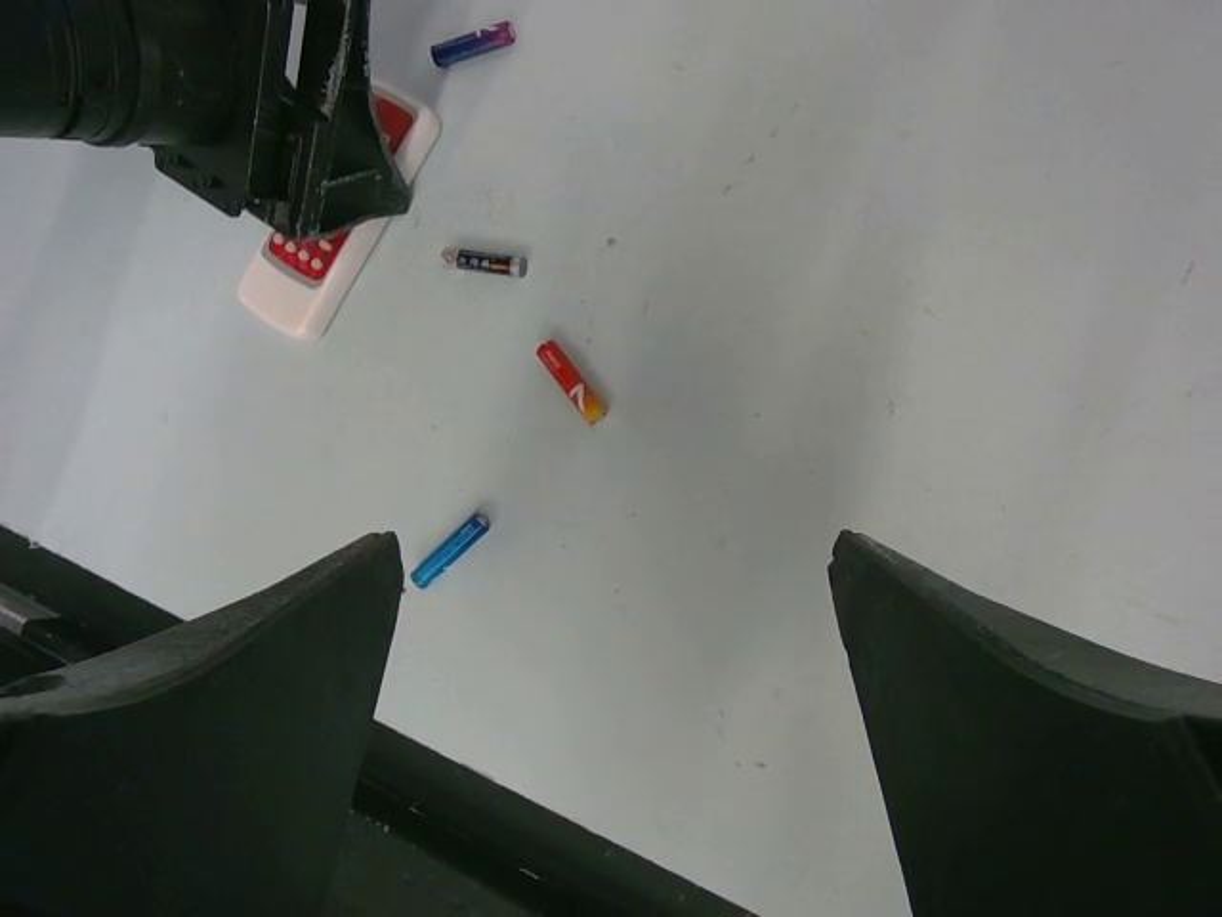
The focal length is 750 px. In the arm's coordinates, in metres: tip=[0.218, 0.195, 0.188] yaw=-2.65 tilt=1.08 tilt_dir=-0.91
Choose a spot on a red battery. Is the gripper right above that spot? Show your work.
Red battery: at (554, 358)
Spot straight below the gripper: (744, 569)
Error right in the image ≈ -0.079 m
Error up in the image ≈ 0.094 m
Image right, in the arm's axes = (cos(yaw), sin(yaw)) = (cos(-2.65), sin(-2.65)) = (-0.882, -0.472)
Image up, in the arm's axes = (-sin(yaw), cos(yaw)) = (0.472, -0.882)
Move = error right · image right + error up · image up = -0.079 · (-0.882, -0.472) + 0.094 · (0.472, -0.882) = (0.114, -0.046) m
Goal = tip + move = (0.218, 0.195) + (0.114, -0.046) = (0.332, 0.149) m
Distance to move = √(0.114² + (-0.046)²) = 0.123 m
Lined up (within 0.02 m)? 0.123 ≥ 0.02, so no
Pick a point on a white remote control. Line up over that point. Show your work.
White remote control: at (298, 281)
Spot straight below the gripper: (744, 569)
Error right in the image ≈ -0.217 m
Error up in the image ≈ 0.147 m
Image right, in the arm's axes = (cos(yaw), sin(yaw)) = (cos(-2.65), sin(-2.65)) = (-0.882, -0.472)
Image up, in the arm's axes = (-sin(yaw), cos(yaw)) = (0.472, -0.882)
Move = error right · image right + error up · image up = -0.217 · (-0.882, -0.472) + 0.147 · (0.472, -0.882) = (0.261, -0.027) m
Goal = tip + move = (0.218, 0.195) + (0.261, -0.027) = (0.479, 0.168) m
Distance to move = √(0.261² + (-0.027)²) = 0.262 m
Lined up already (within 0.02 m)? 0.262 ≥ 0.02, so no
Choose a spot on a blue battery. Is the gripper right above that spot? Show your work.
Blue battery: at (472, 530)
Spot straight below the gripper: (744, 569)
Error right in the image ≈ -0.121 m
Error up in the image ≈ 0.019 m
Image right, in the arm's axes = (cos(yaw), sin(yaw)) = (cos(-2.65), sin(-2.65)) = (-0.882, -0.472)
Image up, in the arm's axes = (-sin(yaw), cos(yaw)) = (0.472, -0.882)
Move = error right · image right + error up · image up = -0.121 · (-0.882, -0.472) + 0.019 · (0.472, -0.882) = (0.116, 0.040) m
Goal = tip + move = (0.218, 0.195) + (0.116, 0.040) = (0.334, 0.235) m
Distance to move = √(0.116² + 0.040²) = 0.123 m
Lined up (within 0.02 m)? 0.123 ≥ 0.02, so no
